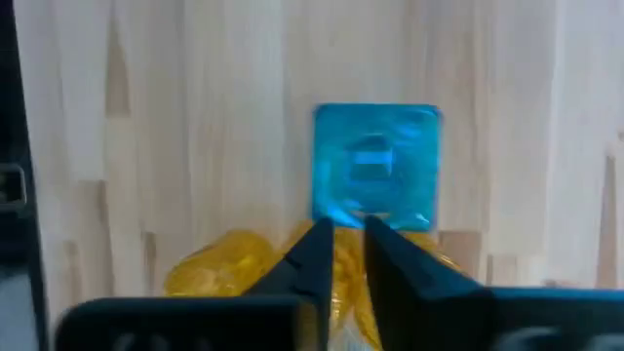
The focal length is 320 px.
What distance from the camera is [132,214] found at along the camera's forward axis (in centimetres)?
34.3

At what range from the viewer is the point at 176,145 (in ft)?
1.072

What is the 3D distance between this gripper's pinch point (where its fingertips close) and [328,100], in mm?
167

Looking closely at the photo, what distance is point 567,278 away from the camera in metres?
0.283

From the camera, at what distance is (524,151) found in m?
0.278

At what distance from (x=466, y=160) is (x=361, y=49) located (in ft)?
0.448

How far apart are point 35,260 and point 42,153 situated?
0.416 ft

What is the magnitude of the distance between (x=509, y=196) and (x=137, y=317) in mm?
313

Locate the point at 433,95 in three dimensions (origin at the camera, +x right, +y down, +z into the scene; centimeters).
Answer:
(10.4, -7.3, 28.4)

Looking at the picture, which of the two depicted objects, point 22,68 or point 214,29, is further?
point 22,68

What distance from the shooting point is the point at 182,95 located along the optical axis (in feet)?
1.051

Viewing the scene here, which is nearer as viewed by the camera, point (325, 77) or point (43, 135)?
point (325, 77)

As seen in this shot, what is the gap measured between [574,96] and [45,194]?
54.3cm

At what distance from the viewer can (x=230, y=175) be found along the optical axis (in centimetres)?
27.4

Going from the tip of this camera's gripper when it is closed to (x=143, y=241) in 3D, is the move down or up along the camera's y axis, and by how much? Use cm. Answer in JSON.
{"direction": "down", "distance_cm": 5.2}

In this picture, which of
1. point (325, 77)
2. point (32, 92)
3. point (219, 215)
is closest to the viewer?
point (325, 77)

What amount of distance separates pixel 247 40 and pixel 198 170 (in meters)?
0.117

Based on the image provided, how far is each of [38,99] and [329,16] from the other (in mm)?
335

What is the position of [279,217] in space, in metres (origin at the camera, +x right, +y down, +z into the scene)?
(-0.033, 0.035, 0.272)

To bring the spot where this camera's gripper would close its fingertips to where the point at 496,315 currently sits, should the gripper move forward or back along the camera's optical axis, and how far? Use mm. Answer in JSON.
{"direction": "back", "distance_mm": 71}

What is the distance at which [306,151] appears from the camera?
262 millimetres

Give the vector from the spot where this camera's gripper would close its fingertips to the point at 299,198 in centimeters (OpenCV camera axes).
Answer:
(-2.5, 0.0, 15.8)

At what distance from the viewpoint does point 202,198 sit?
0.280 meters

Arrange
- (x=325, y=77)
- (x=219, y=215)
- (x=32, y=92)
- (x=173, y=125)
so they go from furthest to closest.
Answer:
(x=32, y=92)
(x=173, y=125)
(x=219, y=215)
(x=325, y=77)

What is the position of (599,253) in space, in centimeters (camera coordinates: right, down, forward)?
(24.7, 6.8, 27.7)

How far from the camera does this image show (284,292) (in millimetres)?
61

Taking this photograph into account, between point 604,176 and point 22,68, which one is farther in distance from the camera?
point 22,68
